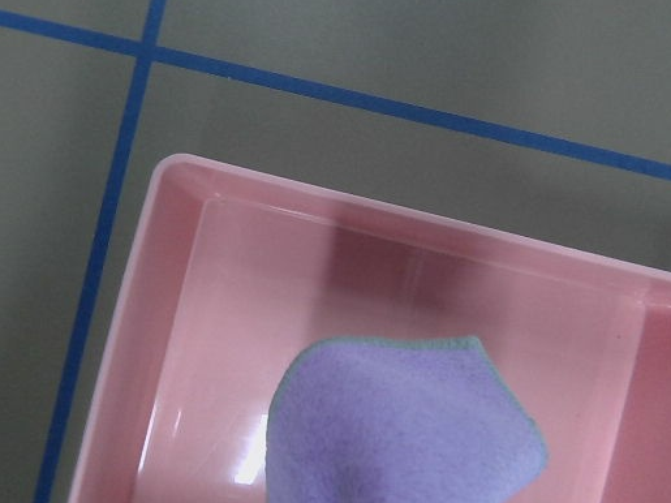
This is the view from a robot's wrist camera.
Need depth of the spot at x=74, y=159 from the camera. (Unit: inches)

It's about 15.4 inches away.

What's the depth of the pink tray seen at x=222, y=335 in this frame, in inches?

Roughly 15.5 inches.

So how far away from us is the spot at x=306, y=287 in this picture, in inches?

Approximately 15.7 inches.

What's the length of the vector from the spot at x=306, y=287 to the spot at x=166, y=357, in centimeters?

Roughly 10.3 centimeters.

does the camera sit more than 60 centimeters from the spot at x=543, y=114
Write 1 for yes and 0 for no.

0

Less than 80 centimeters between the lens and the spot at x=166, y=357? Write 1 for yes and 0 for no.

1

